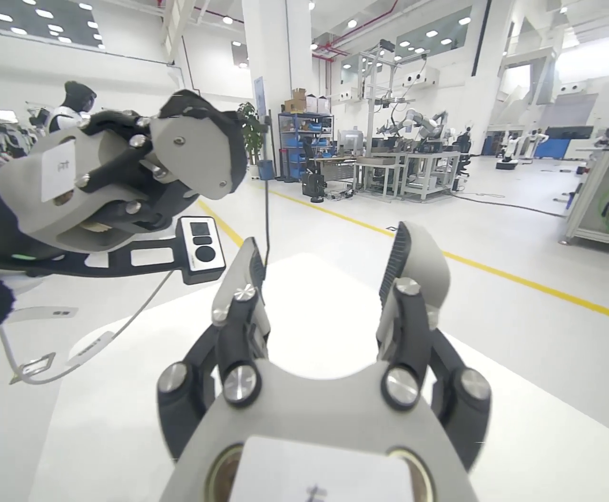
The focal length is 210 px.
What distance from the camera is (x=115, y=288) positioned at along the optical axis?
1695 millimetres

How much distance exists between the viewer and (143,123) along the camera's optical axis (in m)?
0.127

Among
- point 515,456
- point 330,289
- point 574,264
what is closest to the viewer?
point 515,456

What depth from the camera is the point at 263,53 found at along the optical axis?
478.7cm

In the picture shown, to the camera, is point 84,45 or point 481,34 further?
point 481,34

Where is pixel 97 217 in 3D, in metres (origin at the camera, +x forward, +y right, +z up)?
(0.119, -0.126, 0.009)

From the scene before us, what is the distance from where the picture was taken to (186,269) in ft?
0.662

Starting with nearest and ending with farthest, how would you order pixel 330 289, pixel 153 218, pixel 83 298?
1. pixel 153 218
2. pixel 330 289
3. pixel 83 298

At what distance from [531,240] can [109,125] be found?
333.9 cm

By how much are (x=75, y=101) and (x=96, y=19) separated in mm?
6399

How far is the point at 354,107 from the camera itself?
7208 mm

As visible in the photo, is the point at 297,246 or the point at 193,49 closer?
the point at 297,246

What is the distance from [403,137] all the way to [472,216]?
2.107 meters

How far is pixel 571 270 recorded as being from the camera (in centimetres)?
184.0

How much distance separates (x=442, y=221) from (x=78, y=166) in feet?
11.052

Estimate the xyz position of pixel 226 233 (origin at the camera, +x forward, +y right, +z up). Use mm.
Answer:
(2634, -1205, 21)

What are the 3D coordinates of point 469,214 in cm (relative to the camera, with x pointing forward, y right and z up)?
(319.5, 221.7, 30.6)

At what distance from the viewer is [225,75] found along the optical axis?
694.0cm

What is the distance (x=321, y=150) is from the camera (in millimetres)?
5227

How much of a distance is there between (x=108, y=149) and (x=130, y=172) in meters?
0.030

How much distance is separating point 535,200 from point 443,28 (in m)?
6.321

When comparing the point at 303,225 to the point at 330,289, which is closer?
the point at 330,289

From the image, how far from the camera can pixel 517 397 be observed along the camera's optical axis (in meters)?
0.338
